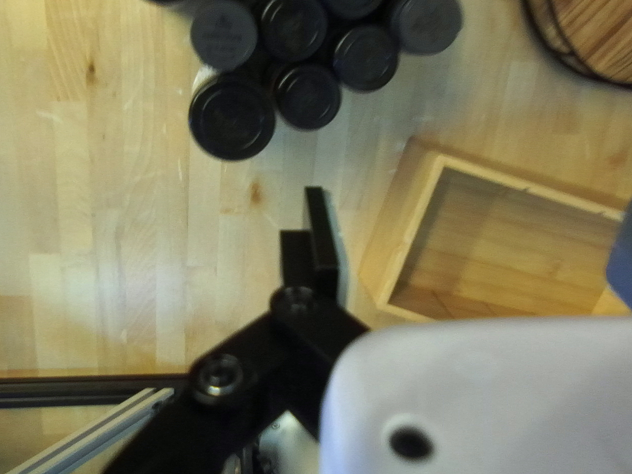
I'm wondering whether the black-lidded jar at pixel (232, 118) is less wide than 27 millimetres.
No
Which is further off, the wooden box or the black-lidded jar at pixel (232, 118)?
The wooden box
